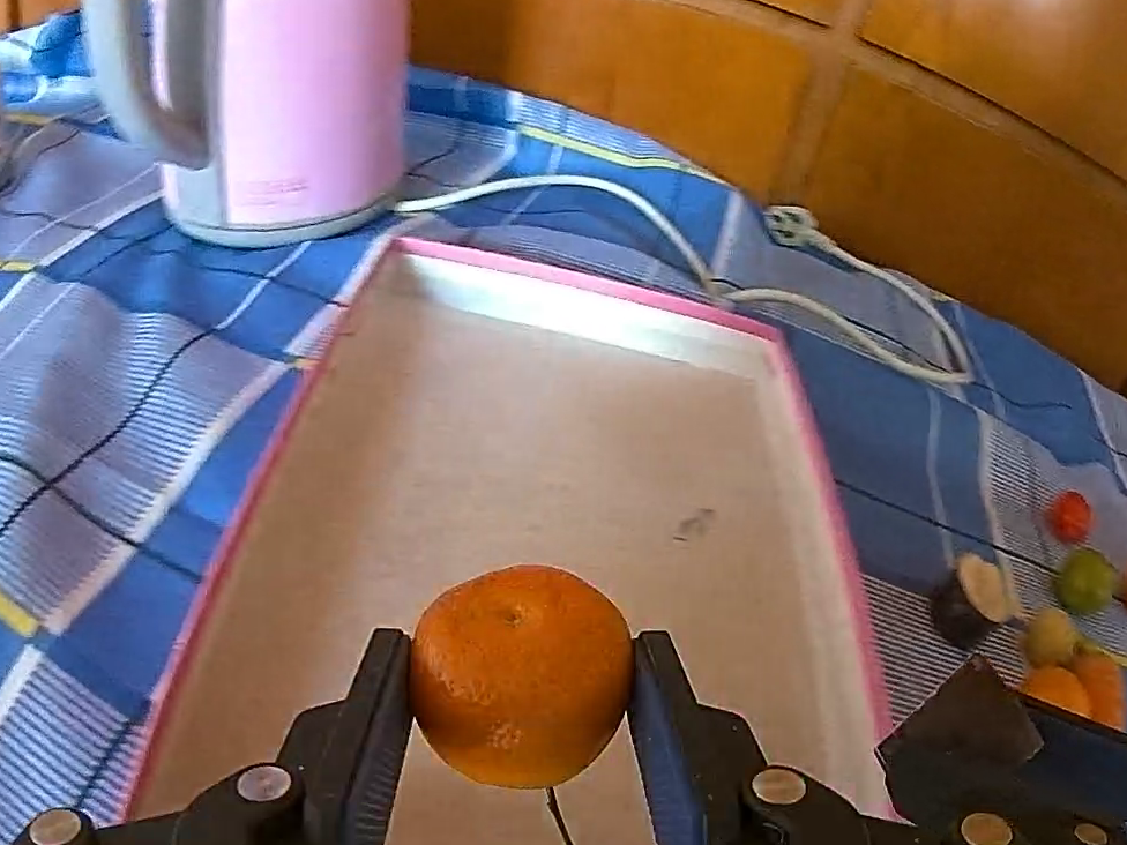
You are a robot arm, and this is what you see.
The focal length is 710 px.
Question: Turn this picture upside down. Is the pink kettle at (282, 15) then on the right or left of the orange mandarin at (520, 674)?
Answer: right

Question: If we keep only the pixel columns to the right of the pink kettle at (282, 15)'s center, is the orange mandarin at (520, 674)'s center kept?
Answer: yes

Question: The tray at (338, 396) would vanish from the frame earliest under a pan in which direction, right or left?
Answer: right

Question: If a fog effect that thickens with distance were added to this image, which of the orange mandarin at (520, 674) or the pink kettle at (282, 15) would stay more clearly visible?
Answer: the orange mandarin

